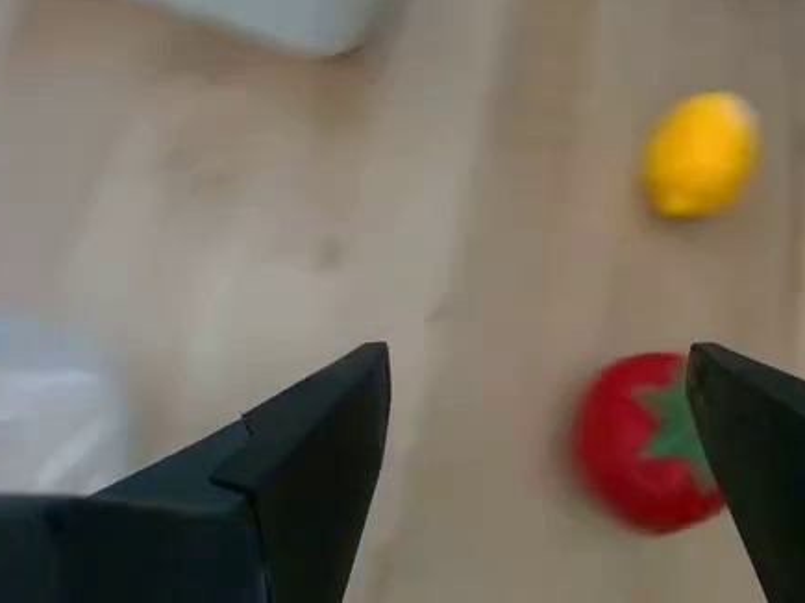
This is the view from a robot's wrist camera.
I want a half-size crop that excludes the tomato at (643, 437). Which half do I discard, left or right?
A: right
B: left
A
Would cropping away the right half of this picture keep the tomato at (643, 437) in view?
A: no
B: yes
A
